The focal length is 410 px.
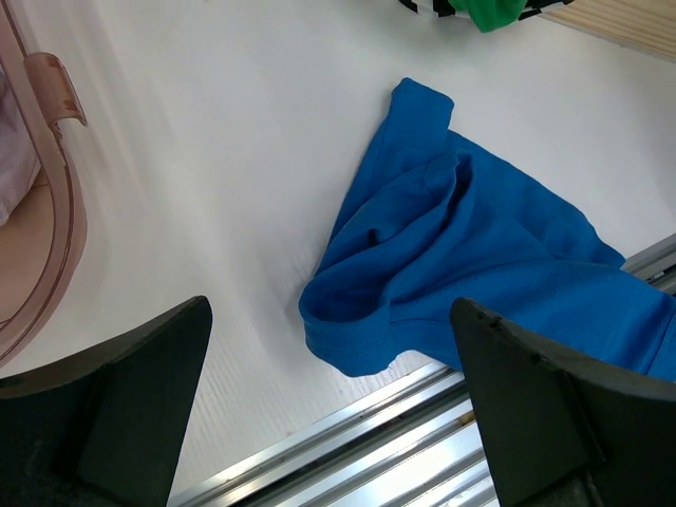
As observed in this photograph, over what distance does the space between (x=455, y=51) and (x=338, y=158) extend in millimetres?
154

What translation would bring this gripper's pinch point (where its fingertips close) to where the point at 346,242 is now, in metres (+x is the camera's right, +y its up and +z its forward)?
(0.007, 0.030, 0.152)

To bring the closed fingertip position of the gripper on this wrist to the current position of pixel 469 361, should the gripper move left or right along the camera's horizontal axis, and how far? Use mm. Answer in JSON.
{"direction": "right", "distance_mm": 46}

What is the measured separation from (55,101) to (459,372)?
322mm

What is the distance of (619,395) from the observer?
65 millimetres

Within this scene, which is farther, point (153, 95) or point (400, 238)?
point (153, 95)

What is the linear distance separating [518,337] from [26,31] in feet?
1.344

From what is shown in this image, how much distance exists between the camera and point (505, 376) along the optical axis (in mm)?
108

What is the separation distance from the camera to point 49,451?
0.067 meters

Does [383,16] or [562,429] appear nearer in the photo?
[562,429]

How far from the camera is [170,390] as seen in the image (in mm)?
115

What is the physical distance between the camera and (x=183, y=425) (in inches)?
4.94

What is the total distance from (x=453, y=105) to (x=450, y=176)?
7.2cm

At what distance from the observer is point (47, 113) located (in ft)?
0.655

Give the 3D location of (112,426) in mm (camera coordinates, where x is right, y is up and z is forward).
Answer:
(-48, -36, 86)

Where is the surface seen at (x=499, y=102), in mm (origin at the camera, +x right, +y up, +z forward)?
(146, 141, 373)

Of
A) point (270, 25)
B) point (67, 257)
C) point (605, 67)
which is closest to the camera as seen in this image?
point (67, 257)

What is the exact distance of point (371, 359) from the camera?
0.876 ft

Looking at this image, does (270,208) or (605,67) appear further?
(605,67)

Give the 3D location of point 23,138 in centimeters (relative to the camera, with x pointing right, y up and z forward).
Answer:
(-21.5, 8.1, 27.7)

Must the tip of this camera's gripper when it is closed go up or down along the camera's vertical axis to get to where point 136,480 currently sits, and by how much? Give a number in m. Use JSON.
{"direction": "down", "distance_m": 0.033}

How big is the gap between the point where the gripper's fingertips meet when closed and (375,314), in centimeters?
11.6

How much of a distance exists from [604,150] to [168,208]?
393mm

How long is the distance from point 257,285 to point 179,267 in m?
0.060

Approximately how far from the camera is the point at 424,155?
331 millimetres

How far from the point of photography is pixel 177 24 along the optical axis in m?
0.337

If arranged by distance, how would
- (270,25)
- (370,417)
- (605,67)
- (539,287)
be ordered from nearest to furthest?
(539,287) < (370,417) < (270,25) < (605,67)
